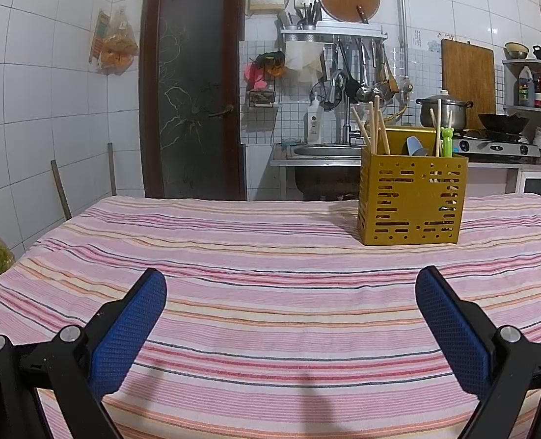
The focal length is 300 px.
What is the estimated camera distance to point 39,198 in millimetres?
1113

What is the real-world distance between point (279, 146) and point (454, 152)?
0.879 m

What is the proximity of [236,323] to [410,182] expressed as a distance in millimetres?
286

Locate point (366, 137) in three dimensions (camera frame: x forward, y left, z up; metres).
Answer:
(0.372, -0.126, 0.107)

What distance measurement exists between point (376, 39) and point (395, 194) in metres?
1.449

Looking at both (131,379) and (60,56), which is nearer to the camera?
(131,379)

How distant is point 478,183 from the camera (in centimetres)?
117.0

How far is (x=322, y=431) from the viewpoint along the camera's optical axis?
0.154 meters

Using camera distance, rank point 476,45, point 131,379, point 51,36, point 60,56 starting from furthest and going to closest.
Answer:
point 476,45 > point 60,56 > point 51,36 > point 131,379

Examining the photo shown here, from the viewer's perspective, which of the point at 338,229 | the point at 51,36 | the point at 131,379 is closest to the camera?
the point at 131,379

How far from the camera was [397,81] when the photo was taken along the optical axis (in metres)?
1.478

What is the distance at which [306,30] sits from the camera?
4.491 ft

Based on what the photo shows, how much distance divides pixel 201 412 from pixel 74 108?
66.41 inches

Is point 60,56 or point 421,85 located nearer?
point 60,56

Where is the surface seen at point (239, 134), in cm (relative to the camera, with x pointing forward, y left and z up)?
(168.4, 18.1, 48.2)

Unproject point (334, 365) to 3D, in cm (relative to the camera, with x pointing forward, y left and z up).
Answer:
(21.0, -4.7, -11.3)

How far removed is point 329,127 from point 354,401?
157.4cm

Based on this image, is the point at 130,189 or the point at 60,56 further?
the point at 130,189

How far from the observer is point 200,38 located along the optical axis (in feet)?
4.929

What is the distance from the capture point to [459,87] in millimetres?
1464

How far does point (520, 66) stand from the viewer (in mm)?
1291

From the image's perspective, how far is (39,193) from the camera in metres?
1.107

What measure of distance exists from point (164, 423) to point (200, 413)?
26 millimetres
